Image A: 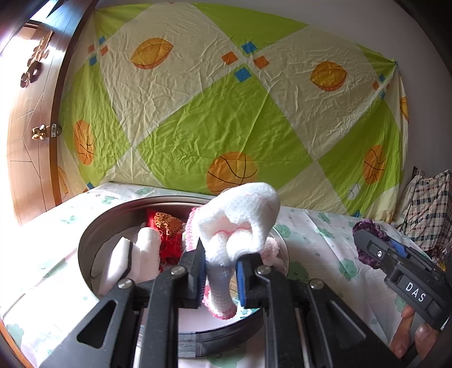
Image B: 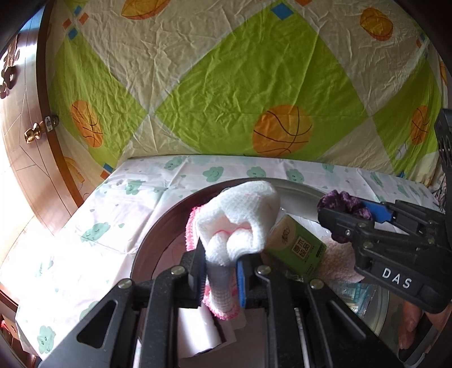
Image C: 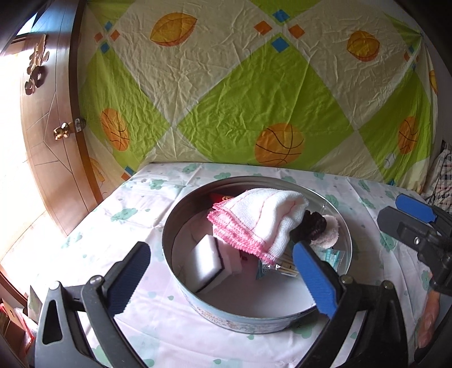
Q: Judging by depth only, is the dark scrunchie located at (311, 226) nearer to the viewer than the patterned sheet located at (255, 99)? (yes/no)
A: Yes.
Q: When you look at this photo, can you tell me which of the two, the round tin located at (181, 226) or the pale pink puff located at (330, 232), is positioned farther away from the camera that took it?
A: The round tin.
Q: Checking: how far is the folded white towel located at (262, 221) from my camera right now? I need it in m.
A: About 0.20 m.
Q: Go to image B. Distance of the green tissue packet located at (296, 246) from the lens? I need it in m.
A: About 0.17 m.
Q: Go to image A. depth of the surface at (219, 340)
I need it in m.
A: About 0.10 m.
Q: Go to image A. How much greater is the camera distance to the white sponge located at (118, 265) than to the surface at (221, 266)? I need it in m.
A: About 0.05 m.
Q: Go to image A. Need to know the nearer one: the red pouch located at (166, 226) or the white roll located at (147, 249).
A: The white roll.
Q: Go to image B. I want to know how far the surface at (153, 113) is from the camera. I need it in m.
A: About 0.36 m.
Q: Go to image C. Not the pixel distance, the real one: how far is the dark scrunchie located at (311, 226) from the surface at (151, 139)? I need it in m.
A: About 0.51 m.
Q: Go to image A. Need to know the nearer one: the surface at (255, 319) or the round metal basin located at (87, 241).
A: The surface at (255, 319).
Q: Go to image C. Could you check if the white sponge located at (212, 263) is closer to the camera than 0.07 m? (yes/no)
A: No.
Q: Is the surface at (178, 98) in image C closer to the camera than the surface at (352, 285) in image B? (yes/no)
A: No.
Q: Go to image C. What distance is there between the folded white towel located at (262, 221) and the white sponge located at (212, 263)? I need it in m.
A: About 0.08 m.
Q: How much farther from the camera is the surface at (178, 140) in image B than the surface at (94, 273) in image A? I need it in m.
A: 0.25 m.
